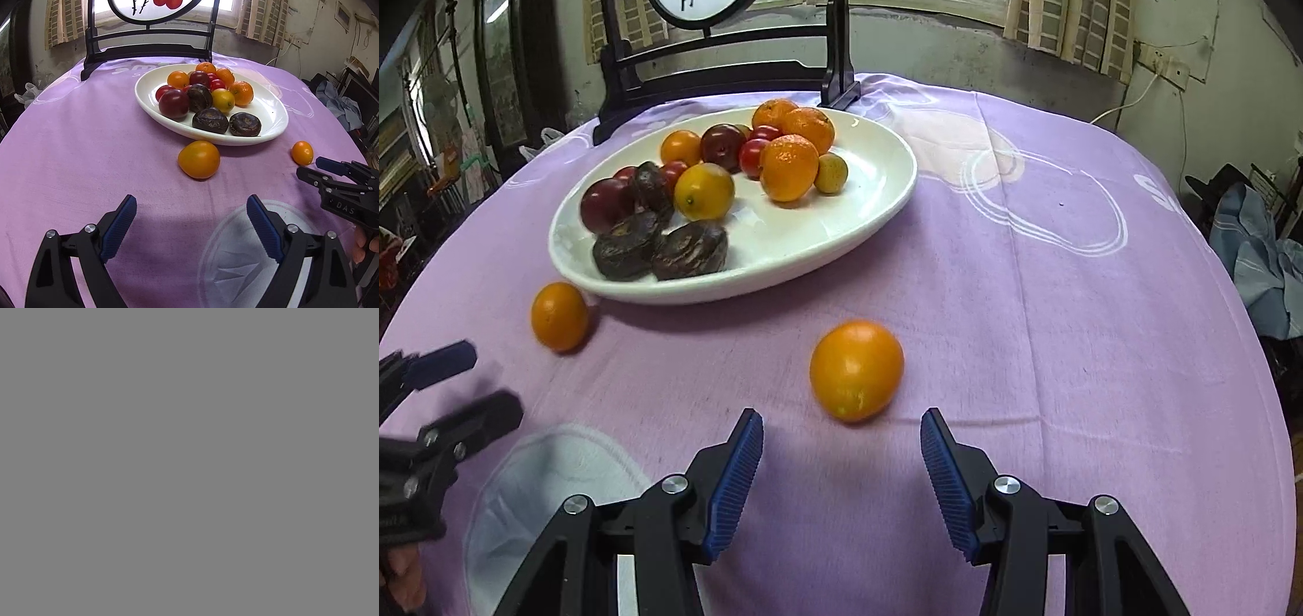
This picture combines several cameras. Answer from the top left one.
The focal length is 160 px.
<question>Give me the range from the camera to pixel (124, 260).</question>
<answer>0.096 m.</answer>
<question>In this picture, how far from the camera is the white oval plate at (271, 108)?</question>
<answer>0.248 m.</answer>
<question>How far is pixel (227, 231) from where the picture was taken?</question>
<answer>0.124 m.</answer>
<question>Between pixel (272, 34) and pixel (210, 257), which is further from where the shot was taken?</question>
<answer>Pixel (272, 34).</answer>
